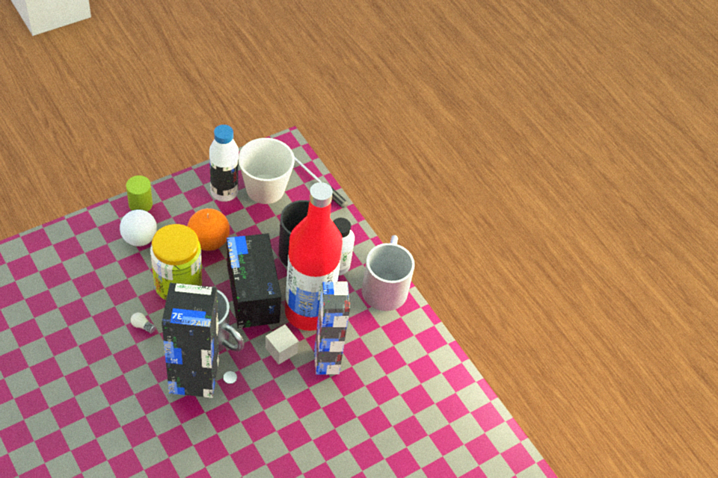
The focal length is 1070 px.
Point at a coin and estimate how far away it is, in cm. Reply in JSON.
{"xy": [229, 377], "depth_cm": 160.0}
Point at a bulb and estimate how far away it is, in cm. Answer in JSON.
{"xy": [142, 323], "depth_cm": 162.2}
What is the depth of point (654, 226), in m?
2.634
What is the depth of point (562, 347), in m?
2.402
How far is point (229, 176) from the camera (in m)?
1.747
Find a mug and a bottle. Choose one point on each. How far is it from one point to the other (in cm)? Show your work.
Mug: pixel (388, 269), depth: about 172.8 cm
Bottle: pixel (224, 164), depth: about 171.9 cm
Offset in the image plane: about 31.3 cm
Depth offset = 172.8 - 171.9 = 0.9 cm
Total distance = sqrt(offset in the image plane^2 + depth offset^2) = sqrt(31.3^2 + 0.9^2) = 31.3 cm
